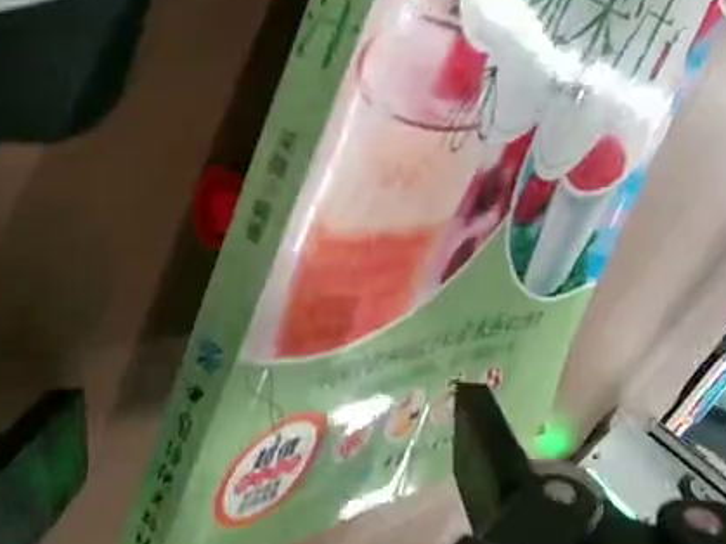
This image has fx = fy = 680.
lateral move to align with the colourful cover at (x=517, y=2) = 4.9 cm right
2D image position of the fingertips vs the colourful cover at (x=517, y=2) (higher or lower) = lower
